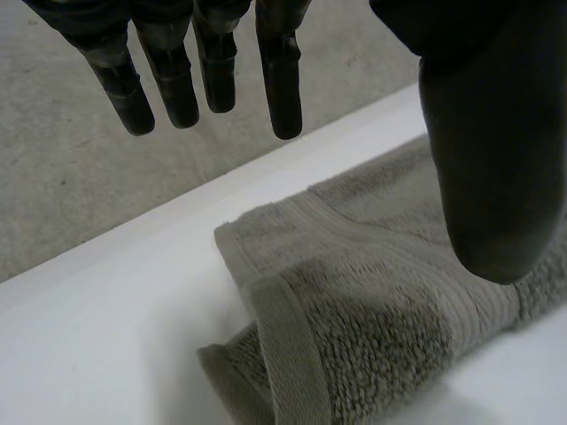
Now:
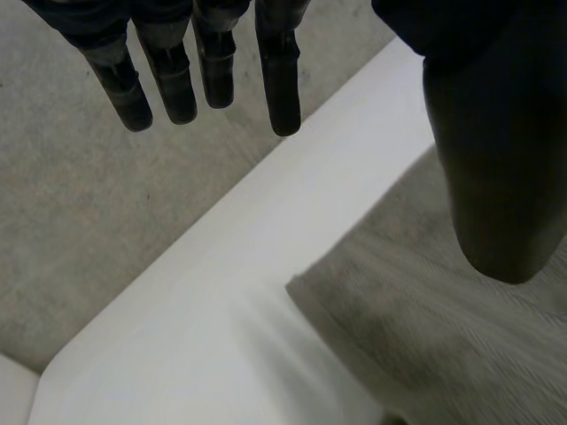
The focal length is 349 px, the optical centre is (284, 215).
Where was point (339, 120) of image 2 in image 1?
[307, 156]
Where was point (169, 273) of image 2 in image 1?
[52, 277]
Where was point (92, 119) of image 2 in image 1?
[19, 72]
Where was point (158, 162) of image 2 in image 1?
[88, 146]
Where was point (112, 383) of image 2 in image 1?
out of view
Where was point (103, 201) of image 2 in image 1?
[0, 171]
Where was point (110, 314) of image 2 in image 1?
out of view
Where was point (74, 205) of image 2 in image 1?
out of view
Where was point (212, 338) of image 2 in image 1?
[43, 373]
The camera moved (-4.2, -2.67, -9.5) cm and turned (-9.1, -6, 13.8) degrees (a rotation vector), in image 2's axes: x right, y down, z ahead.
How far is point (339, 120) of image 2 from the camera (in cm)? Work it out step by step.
In image 1: (307, 156)
Lens distortion: small
Corrected for the turn = (307, 156) rotated by (9.1, 6, -13.8) degrees = (323, 88)
Disparity in y = 88 - 120 = -32 px
Pixels from centre = 88 - 215 = -127 px
Depth = (focal length * move down - pixels from centre * move ahead) / disparity = (349 * (-2.67) - (-127) * (-9.5)) / (-32) = (-931.83 - 1206.5) / (-32) = -2138.33 / (-32) = 66.8 cm
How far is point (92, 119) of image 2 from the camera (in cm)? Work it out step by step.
In image 1: (19, 72)
Lens distortion: small
Corrected for the turn = (19, 72) rotated by (9.1, 6, -13.8) degrees = (26, 82)
Disparity in x = 26 - 92 = -66 px
Pixels from centre = 26 - 284 = -258 px
Depth = (focal length * move right - pixels from centre * move ahead) / disparity = (349 * (-4.2) - (-258) * (-9.5)) / (-66) = (-1465.8 - 2451) / (-66) = -3916.8 / (-66) = 59.3 cm
